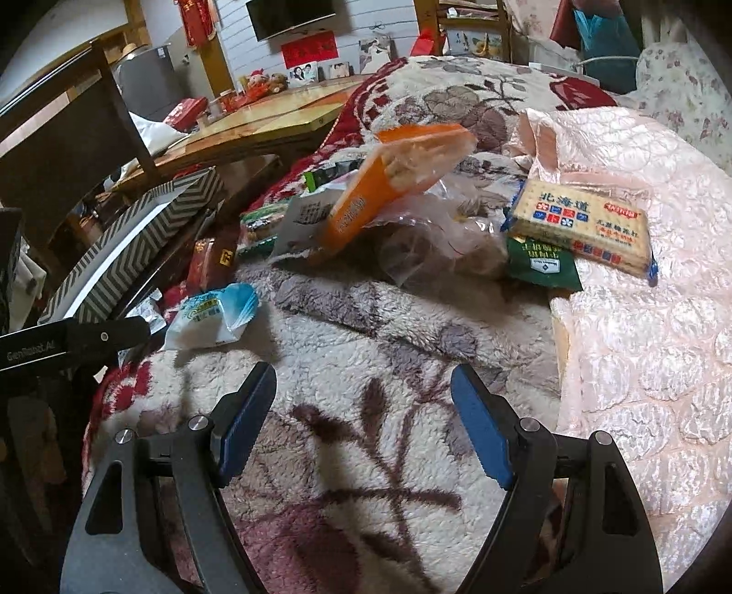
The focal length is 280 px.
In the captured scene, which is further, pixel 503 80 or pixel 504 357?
pixel 503 80

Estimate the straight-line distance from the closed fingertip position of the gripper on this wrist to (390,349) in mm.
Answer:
29

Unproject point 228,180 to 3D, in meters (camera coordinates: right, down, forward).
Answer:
(-0.200, -0.177, 0.360)

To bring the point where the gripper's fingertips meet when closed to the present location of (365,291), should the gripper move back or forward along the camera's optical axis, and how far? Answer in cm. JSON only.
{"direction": "forward", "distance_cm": 3.4}

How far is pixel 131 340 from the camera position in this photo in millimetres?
125

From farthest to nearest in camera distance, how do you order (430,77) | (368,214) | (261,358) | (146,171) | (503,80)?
(146,171) → (430,77) → (503,80) → (261,358) → (368,214)

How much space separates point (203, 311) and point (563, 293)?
22.6cm

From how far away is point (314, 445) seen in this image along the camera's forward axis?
12.3cm

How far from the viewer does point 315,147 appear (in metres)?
0.536

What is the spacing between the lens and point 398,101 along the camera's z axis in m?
0.368

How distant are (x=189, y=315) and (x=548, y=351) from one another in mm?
218

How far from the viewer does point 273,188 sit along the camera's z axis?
0.328 m

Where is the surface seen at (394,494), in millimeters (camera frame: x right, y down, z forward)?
(14, 87, 104)

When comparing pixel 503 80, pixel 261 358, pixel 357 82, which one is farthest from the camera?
pixel 357 82

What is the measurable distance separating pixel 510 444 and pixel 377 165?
0.366 ft

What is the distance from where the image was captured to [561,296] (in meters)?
0.146

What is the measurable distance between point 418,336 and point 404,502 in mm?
84

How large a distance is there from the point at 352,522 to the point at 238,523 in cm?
5.9

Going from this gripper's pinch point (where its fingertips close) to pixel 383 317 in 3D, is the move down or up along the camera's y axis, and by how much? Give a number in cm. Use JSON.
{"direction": "up", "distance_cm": 2.6}

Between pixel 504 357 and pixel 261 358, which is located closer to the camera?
pixel 504 357

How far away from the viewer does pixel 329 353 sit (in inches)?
6.04

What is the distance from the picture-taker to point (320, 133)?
51.2 centimetres

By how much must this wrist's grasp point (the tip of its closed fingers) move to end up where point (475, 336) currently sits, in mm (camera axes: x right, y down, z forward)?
(58, -17, 11)

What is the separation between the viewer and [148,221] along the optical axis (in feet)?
1.204

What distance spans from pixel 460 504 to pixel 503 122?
426 mm

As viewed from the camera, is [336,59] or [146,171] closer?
[146,171]

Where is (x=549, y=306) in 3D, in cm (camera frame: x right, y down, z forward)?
(12.1, 0.5, 15.5)
